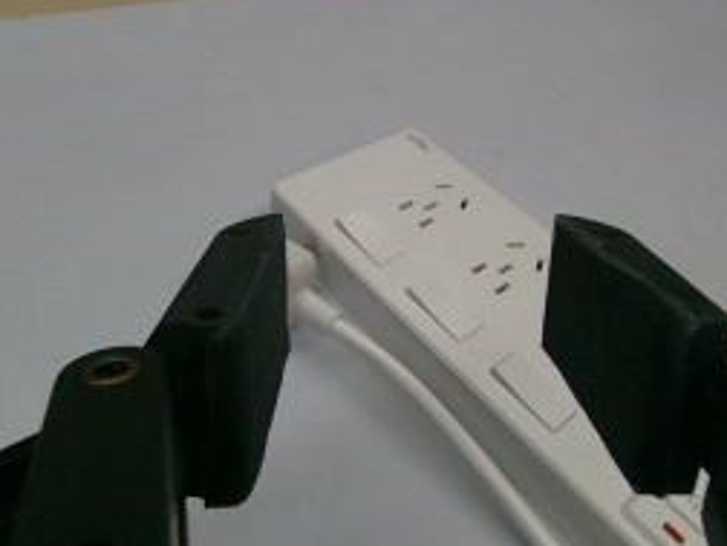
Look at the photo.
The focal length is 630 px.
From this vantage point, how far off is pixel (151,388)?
0.071 metres.
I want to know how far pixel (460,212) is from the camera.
0.269 metres.
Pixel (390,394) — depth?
0.234 metres.
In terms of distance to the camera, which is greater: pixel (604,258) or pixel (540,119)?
Pixel (540,119).
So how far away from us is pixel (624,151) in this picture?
0.360 metres.
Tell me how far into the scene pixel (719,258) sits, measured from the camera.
0.306 metres.
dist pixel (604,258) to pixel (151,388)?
0.066 metres.
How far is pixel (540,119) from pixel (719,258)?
0.129 metres.
